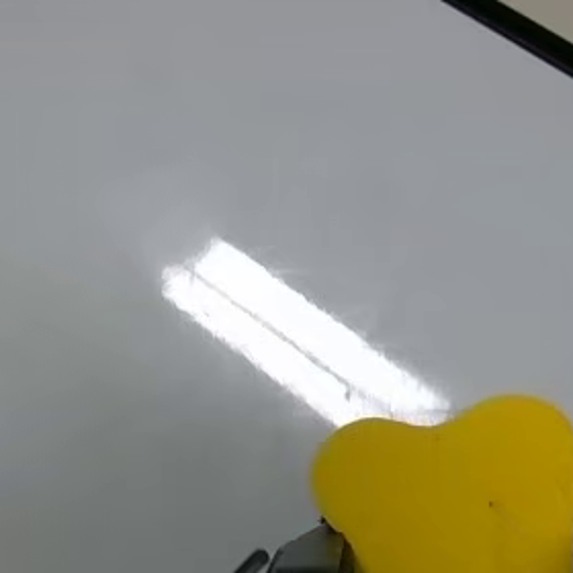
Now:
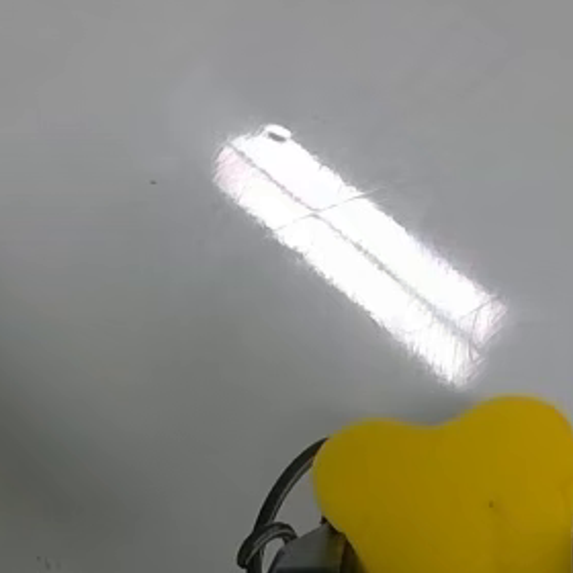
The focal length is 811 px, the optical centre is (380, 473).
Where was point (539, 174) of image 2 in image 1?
[254, 415]
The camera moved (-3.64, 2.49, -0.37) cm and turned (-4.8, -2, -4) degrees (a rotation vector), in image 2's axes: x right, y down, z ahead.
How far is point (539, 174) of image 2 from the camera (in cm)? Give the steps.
Match in image 1: (254, 415)
Lens distortion: small
Without the rotation = (254, 415) rotated by (4.8, 2, 4) degrees = (288, 339)
Disparity in x = 288 − 539 = -251 px
Pixels from centre = 288 − 380 = -92 px
Depth = (focal length × move right − pixels from centre × move ahead) ÷ disparity = (811 × (-3.64) − (-92) × (-0.37)) ÷ (-251) = (-2952.04 − 34.04) ÷ (-251) = -2986.08 ÷ (-251) = 11.9 cm
